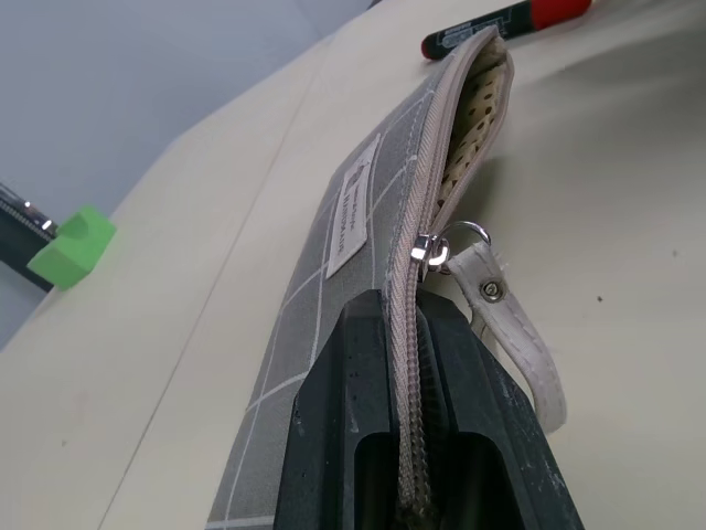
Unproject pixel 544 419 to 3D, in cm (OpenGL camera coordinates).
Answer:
(4.1, -3.2, -9.2)

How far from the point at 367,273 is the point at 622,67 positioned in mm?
166

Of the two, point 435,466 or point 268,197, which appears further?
point 268,197

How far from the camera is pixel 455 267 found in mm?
85

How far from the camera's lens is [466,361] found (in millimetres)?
66

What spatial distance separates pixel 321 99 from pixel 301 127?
49 millimetres

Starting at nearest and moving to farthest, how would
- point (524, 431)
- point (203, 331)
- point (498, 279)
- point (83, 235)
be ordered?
point (524, 431) < point (498, 279) < point (203, 331) < point (83, 235)

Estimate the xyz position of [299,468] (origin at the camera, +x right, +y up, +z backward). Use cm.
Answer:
(-0.7, -2.7, -5.8)

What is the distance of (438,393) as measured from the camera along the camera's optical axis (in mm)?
64

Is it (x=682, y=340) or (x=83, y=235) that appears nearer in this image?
(x=682, y=340)

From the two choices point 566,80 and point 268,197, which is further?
point 268,197

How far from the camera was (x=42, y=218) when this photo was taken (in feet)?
2.487

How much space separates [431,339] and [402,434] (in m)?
0.015

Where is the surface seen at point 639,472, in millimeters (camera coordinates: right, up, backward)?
(63, -44, -94)

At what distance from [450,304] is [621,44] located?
20.4cm

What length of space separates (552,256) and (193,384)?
0.182 meters

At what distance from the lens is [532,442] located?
0.059 m

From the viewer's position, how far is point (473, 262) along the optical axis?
84 mm

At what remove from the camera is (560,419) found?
0.096 meters

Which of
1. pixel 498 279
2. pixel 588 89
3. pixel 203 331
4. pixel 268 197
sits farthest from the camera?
pixel 268 197

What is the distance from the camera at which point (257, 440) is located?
14.1 centimetres

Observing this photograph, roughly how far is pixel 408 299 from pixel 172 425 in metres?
0.179

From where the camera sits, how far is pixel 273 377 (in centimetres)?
15.4
